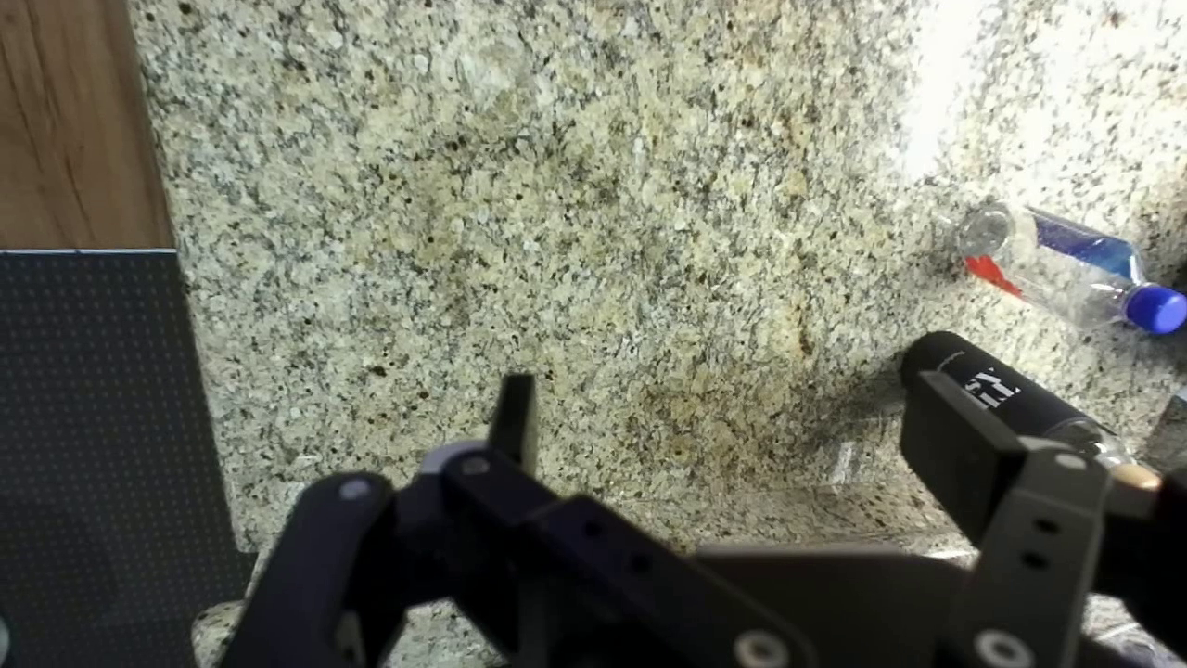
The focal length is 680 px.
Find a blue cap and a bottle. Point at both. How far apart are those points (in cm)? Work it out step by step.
Blue cap: pixel (1155, 309), depth ≈ 49.6 cm
Bottle: pixel (1057, 263), depth ≈ 53.5 cm
Gap across the image ≈ 5.9 cm
Depth gap = 53.5 - 49.6 = 3.9 cm
Straight-line distance = √(gap across the image² + depth gap²) = √(5.9² + 3.9²) = 7.1 cm
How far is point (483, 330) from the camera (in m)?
0.561
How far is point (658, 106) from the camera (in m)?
0.513
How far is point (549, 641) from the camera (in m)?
0.101
